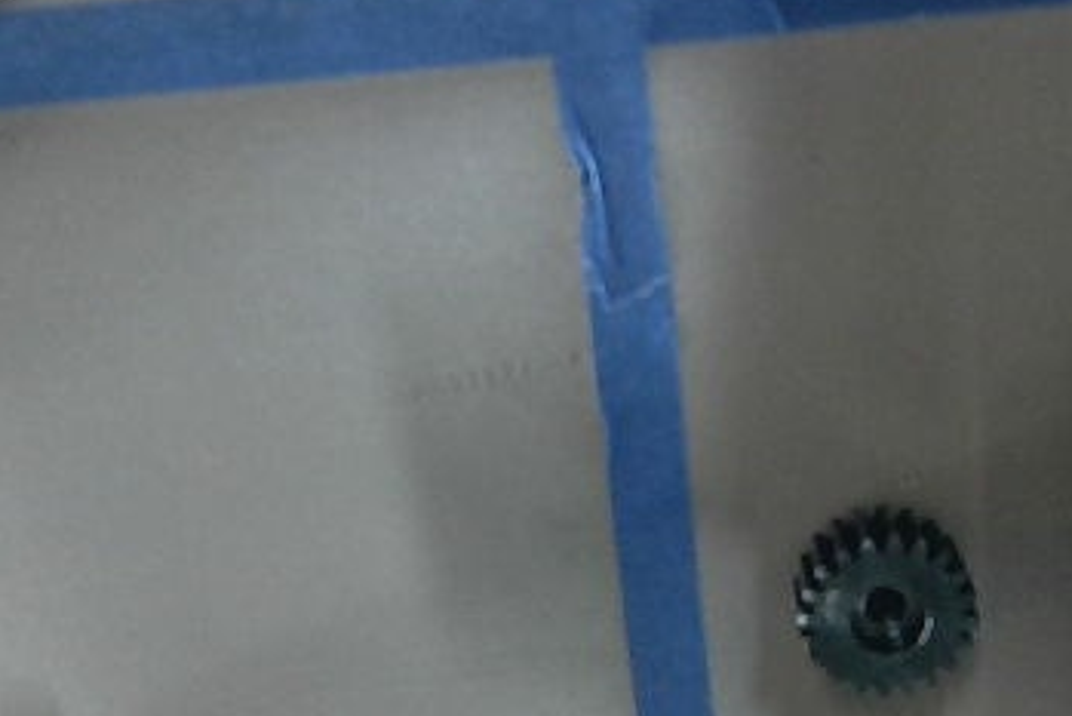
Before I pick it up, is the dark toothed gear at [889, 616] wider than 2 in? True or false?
false
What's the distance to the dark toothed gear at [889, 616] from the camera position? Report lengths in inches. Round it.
7
